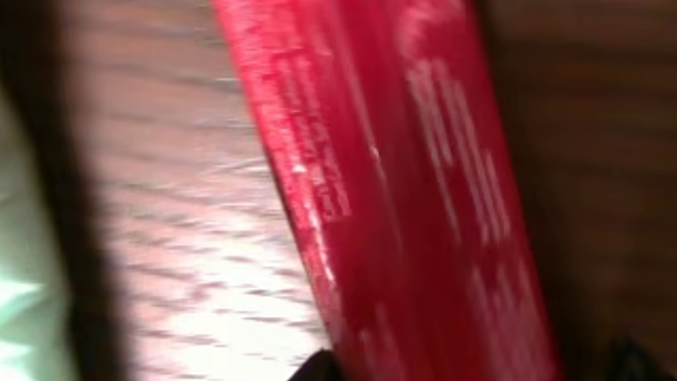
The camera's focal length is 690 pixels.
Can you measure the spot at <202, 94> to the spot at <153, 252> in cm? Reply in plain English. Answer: Just about 2.4cm.
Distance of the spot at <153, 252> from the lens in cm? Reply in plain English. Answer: Around 10.4cm.
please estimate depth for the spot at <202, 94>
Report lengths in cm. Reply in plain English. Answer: About 9.6cm from the camera.
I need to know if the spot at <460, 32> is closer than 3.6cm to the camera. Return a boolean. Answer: false
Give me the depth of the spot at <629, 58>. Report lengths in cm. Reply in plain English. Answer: Close to 8.3cm.
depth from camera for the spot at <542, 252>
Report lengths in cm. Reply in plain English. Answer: The depth is 9.1cm.
